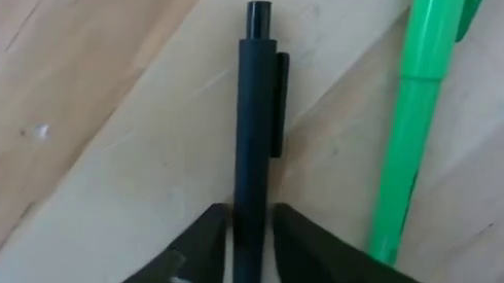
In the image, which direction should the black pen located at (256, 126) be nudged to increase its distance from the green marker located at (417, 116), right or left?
Left.
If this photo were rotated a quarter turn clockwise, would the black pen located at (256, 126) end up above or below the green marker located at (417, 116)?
Above.
